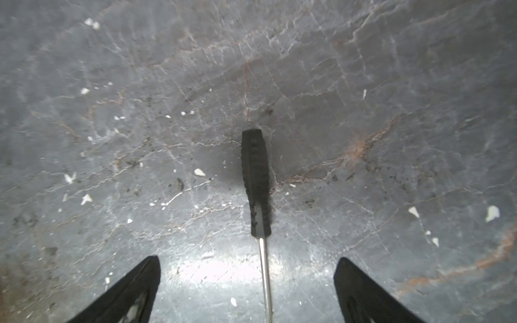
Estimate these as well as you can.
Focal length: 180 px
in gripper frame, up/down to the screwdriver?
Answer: In the tool frame, the up-or-down offset from the tool line to the screwdriver is 3.5 centimetres up.
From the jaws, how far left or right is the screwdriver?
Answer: The lateral shift required before the jaws line up with the screwdriver is 0.4 centimetres to the right.
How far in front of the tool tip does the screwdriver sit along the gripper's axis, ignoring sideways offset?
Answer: The gripper's remaining advance to be level with the screwdriver is 5.2 centimetres.
